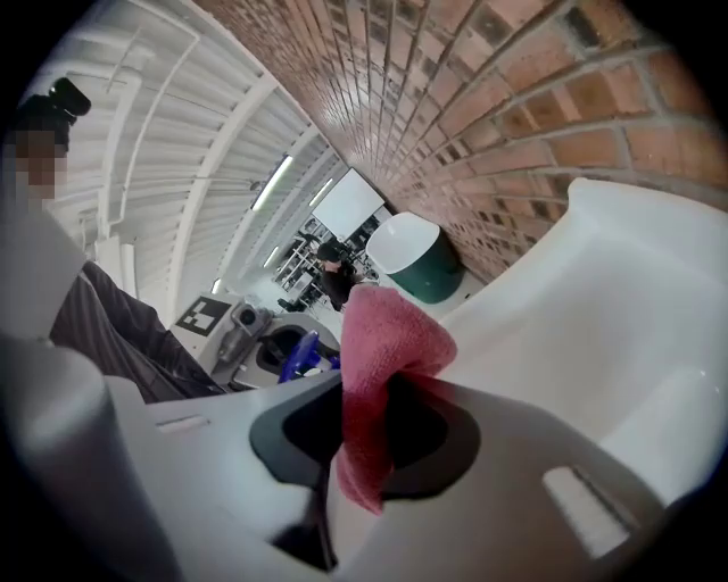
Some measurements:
(1) Need depth of the surface at 304,330 from the camera. A rough figure will do. Answer in a sentence.
Solution: The distance between the lens and the surface at 304,330 is 18 centimeters.
(2) Which is closer: the surface at 278,367, the surface at 365,234? Answer in a sentence.
Solution: Between the surface at 278,367 and the surface at 365,234, the one more in the foreground is the surface at 278,367.
(3) What's the camera depth reading for the surface at 446,284? A rough figure will do. Answer in a sentence.
Solution: From the lens, the surface at 446,284 is about 132 centimeters away.
(4) how much further is the surface at 278,316 than the surface at 251,348 from the cam
A rough figure will do. Answer in a sentence.
Solution: In this image, the surface at 278,316 is behind the surface at 251,348 by roughly 4 centimeters.
(5) How far off is the surface at 221,224 from whoever took this picture? A rough figure will do. Answer in a sentence.
Solution: Looking through the camera, the surface at 221,224 is about 259 centimeters away.
(6) How much distance lies between the surface at 304,330 and the surface at 365,234, point to point? A rough figure will do. Answer in a sentence.
Solution: Measured in 3D, the distance from the surface at 304,330 to the surface at 365,234 is 355 centimeters.
(7) I want to know how far the surface at 251,348 is from the surface at 278,367. A rough figure will do. Answer in a sentence.
Solution: In the real scene, the surface at 251,348 and the surface at 278,367 are separated by 4 centimeters, point to point.
